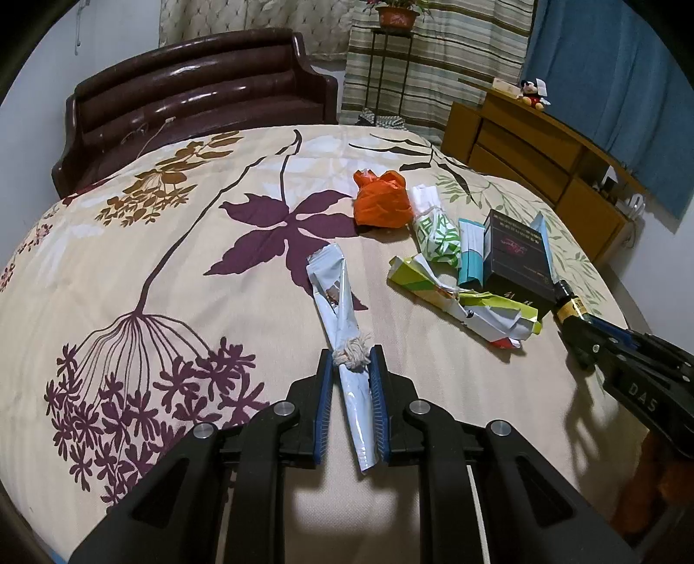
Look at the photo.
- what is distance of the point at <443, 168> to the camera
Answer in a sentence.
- Seen from the camera, the point at <443, 168> lies at a depth of 30.3 cm.
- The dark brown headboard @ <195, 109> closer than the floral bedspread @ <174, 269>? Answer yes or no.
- no
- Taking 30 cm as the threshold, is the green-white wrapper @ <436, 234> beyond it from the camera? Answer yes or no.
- no
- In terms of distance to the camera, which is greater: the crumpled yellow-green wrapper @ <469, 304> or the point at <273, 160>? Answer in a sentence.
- Of the two, the crumpled yellow-green wrapper @ <469, 304> and the point at <273, 160>, the farther is the point at <273, 160>.
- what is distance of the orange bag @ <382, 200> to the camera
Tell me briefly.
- The depth of the orange bag @ <382, 200> is 16.9 cm.
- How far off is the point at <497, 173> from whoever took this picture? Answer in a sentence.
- The point at <497, 173> lies at roughly 129.4 cm from the camera.
